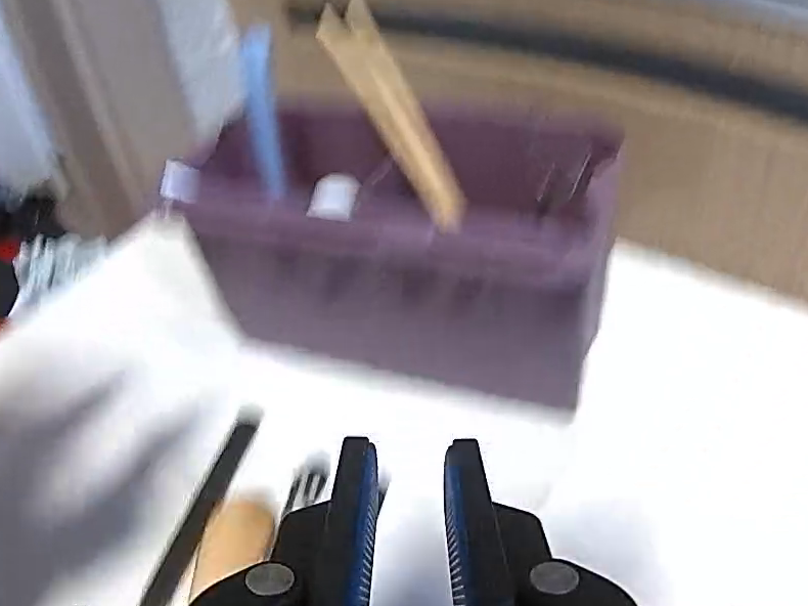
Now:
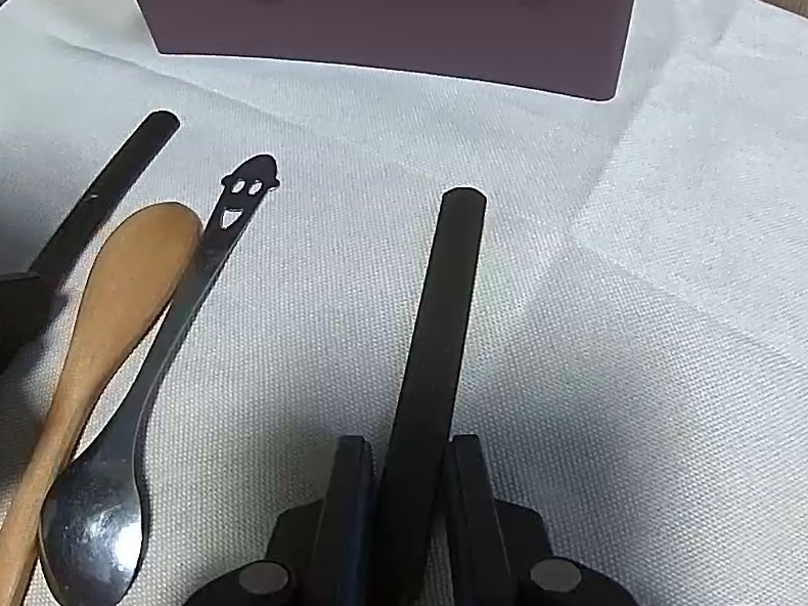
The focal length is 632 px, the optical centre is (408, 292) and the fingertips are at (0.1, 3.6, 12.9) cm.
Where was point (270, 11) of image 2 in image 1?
[325, 320]
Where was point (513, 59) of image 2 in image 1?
[502, 382]
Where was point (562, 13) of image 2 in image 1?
[530, 370]
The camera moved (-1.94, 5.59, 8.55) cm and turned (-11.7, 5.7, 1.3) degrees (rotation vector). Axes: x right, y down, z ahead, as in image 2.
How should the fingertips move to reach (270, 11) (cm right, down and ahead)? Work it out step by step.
Match in image 1: (325, 320)
Lens distortion: too large to triangulate
Depth by eye: about 19.7 cm
Right of the camera: about -4.7 cm
Down from the camera: about -9.6 cm
From the fingertips = (right, down, depth) - fingertips = (-4.7, -9.6, 19.7) - (0.1, 3.6, 12.9) = (-4.8, -13.2, 6.8) cm
Is that point where the fingertips would close? no
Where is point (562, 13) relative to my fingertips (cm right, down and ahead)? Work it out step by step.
Match in image 1: (530, 370)
Lens distortion: too large to triangulate
Depth by eye: about 16.7 cm
Right of the camera: about 4.5 cm
Down from the camera: about -8.1 cm
From the fingertips = (right, down, depth) - fingertips = (4.5, -8.1, 16.7) - (0.1, 3.6, 12.9) = (4.4, -11.7, 3.8) cm
Is that point where the fingertips would close? no
